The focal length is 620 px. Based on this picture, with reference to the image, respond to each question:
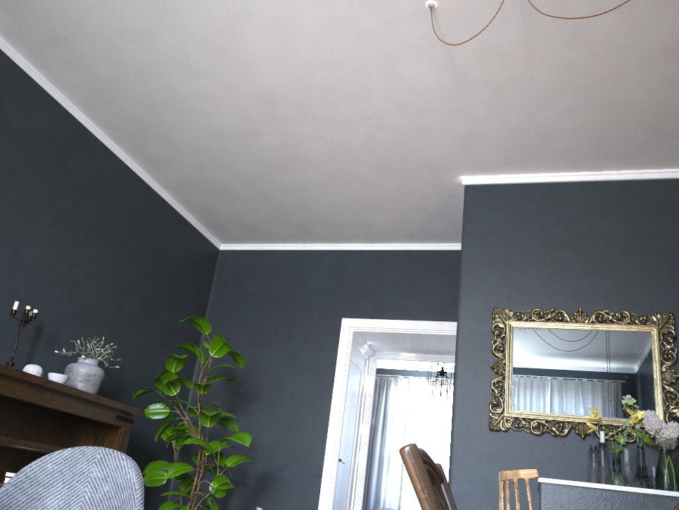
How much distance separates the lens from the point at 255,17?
3.24 metres

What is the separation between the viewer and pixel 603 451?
335 centimetres

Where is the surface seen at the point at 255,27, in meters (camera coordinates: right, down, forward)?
(-0.44, -1.20, 3.30)

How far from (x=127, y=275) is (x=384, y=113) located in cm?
235

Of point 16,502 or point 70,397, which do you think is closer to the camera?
point 16,502

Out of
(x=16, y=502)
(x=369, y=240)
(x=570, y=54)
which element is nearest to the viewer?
(x=16, y=502)

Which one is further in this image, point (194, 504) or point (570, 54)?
point (194, 504)

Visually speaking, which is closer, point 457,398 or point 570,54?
point 570,54

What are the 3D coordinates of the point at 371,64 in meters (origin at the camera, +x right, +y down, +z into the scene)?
(0.18, -1.05, 3.46)

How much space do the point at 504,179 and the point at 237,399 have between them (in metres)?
2.96

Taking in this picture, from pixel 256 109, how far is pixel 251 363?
8.20 feet

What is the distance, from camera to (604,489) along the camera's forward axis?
2.91 meters

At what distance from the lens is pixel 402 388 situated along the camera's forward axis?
9.76m

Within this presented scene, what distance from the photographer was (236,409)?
5.46m

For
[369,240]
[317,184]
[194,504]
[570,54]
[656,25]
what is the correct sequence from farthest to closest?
[369,240]
[317,184]
[194,504]
[570,54]
[656,25]

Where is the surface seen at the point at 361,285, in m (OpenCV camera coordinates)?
(0.20, 0.28, 5.61)

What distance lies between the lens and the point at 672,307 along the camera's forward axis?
3.73 m

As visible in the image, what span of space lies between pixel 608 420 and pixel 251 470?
294 centimetres

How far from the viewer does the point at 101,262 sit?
4.50 meters

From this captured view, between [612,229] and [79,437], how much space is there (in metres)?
3.78

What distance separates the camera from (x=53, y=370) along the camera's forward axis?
4.05 meters

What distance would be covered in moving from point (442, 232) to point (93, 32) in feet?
10.1

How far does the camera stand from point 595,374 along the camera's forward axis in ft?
12.1
